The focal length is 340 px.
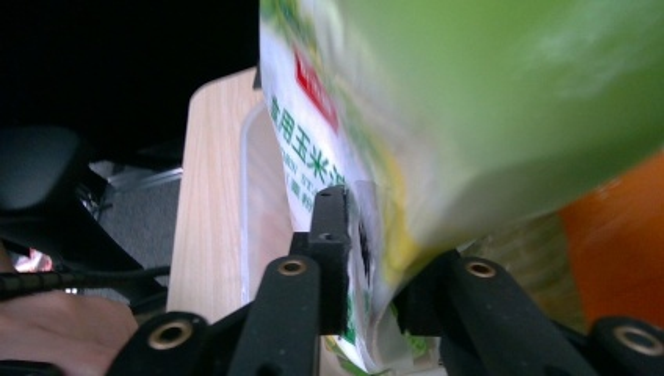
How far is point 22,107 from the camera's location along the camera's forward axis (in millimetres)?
881

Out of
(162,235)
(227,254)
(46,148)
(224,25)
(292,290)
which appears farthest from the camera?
(162,235)

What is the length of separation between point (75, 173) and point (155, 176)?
1055 mm

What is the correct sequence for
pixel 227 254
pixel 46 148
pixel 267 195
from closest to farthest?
pixel 267 195 → pixel 227 254 → pixel 46 148

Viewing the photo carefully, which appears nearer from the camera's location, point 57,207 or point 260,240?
point 260,240

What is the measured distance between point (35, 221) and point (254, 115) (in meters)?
0.266

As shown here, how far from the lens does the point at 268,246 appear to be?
0.167m

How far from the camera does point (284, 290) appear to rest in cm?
6.2

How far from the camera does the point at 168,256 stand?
105.9 centimetres

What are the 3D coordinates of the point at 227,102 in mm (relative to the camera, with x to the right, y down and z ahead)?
(-106, -87, 348)

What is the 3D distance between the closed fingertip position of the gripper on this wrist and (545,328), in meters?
0.066

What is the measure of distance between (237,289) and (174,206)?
104.2 centimetres

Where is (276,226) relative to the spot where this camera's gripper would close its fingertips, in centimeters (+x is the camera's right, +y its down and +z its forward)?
(-3.8, 1.4, 7.0)

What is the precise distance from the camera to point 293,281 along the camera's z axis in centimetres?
6.5

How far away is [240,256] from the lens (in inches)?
9.80

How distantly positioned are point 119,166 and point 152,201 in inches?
10.31

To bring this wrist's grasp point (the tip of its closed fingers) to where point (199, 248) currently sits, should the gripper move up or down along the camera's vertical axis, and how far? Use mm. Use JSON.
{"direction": "down", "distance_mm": 40}

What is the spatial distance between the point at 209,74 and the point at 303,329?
0.967m

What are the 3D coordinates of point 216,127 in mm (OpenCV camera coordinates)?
(-112, -59, 331)

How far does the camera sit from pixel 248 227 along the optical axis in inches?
5.83

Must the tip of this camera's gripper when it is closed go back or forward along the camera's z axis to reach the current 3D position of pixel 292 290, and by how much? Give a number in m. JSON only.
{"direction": "back", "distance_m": 0.050}

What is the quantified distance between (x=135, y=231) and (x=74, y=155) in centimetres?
98.4

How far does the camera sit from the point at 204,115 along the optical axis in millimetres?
346

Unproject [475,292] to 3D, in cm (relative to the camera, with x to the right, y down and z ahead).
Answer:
(2.7, 1.9, 6.3)

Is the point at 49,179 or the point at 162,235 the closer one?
the point at 49,179

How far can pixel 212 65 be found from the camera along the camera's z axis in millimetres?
884

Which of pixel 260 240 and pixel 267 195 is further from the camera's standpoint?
pixel 267 195
